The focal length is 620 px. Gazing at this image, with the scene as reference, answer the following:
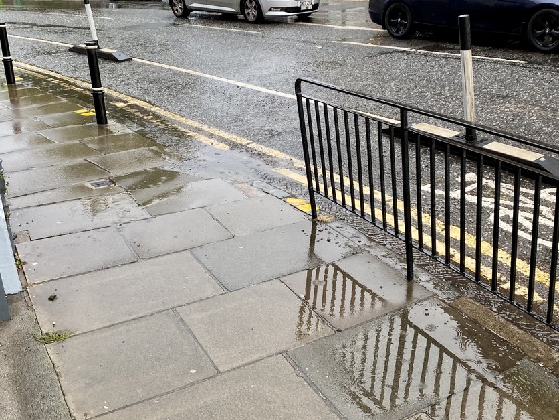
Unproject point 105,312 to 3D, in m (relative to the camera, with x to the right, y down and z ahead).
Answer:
(-0.99, 0.58, 3.60)

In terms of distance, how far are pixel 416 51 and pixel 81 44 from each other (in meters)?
7.35

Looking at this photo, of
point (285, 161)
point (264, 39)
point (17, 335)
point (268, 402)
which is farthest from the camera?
point (264, 39)

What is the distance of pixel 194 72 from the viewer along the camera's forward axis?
1064 centimetres

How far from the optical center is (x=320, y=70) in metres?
10.2

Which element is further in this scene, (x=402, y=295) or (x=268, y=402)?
(x=402, y=295)

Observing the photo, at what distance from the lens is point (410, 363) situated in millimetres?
3077

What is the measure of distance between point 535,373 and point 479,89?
606 cm

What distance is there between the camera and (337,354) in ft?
10.4

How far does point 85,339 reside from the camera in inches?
132

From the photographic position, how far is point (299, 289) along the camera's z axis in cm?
380

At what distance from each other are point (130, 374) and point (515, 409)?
70.8 inches

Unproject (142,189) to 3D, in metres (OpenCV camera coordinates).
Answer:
(-1.20, -0.18, 5.51)

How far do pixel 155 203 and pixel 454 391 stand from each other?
10.1 feet

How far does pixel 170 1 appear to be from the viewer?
18.3 metres

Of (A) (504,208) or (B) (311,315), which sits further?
(A) (504,208)

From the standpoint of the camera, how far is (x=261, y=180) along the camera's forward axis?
18.9 ft

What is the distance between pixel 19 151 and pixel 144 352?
4.27 meters

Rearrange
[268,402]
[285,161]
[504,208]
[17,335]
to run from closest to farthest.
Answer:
1. [268,402]
2. [17,335]
3. [504,208]
4. [285,161]

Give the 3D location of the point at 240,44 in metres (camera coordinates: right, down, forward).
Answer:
(-0.83, -3.51, 13.18)

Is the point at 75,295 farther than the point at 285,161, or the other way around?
the point at 285,161

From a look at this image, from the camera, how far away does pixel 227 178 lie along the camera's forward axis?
229 inches

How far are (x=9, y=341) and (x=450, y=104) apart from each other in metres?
6.00
